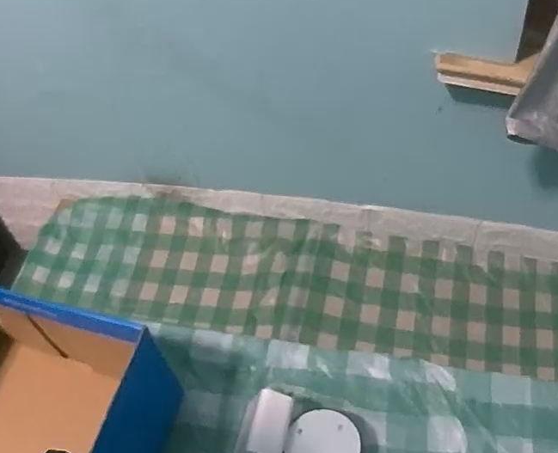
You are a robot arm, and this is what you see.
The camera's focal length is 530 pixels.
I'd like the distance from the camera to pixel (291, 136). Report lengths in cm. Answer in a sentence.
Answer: The z-distance from the camera to pixel (291, 136) is 86.5 centimetres.
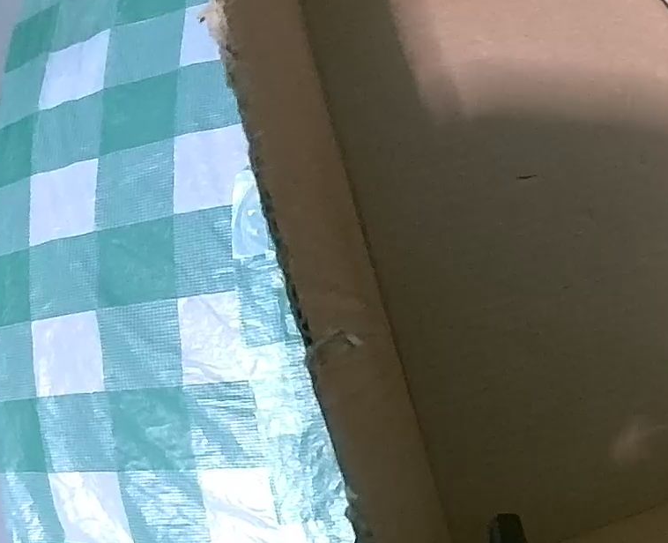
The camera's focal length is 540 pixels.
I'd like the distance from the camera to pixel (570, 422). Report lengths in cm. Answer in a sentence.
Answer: The z-distance from the camera to pixel (570, 422) is 18.1 centimetres.
